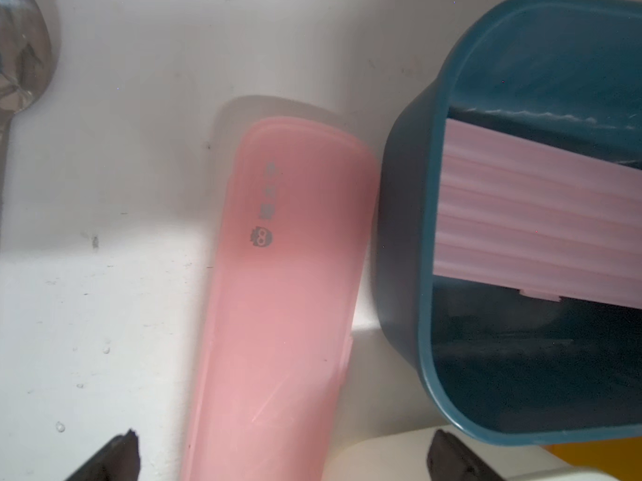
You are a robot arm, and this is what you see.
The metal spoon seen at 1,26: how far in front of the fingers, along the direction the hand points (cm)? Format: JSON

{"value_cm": 9.3}

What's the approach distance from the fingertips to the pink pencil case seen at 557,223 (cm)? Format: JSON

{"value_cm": 10.2}

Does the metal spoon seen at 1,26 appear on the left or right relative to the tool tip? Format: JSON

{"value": "left"}

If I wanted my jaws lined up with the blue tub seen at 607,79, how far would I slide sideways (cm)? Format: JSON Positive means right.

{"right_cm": 15.7}

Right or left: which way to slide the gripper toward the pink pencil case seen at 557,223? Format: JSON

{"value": "right"}

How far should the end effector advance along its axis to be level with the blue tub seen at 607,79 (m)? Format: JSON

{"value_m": 0.113}

